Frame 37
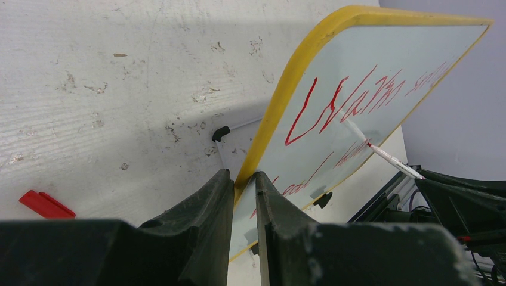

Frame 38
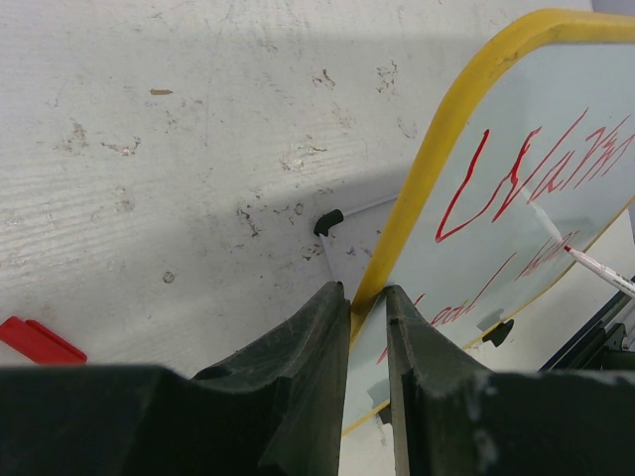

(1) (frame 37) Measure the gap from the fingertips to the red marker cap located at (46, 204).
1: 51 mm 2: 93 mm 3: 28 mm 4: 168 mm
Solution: 4
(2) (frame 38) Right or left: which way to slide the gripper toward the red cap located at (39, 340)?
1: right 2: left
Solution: 2
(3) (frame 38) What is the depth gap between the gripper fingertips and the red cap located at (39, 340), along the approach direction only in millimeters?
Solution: 9 mm
